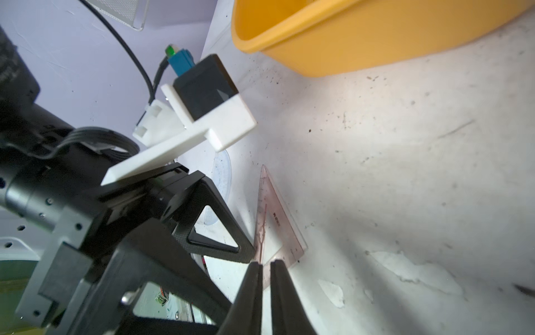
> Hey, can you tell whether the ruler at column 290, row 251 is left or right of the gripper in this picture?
right
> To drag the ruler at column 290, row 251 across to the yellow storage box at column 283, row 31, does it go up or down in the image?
up
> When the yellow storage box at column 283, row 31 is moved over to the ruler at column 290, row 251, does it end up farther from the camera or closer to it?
farther
